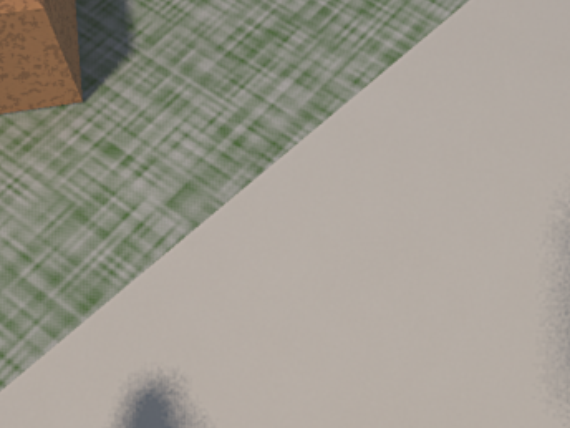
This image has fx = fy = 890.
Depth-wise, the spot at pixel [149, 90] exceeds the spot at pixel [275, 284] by 1.2 inches.
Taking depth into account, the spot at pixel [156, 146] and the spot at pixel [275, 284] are 1.8 inches apart.
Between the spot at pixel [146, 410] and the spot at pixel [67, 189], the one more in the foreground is the spot at pixel [146, 410].
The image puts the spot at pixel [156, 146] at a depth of 8.3 inches.
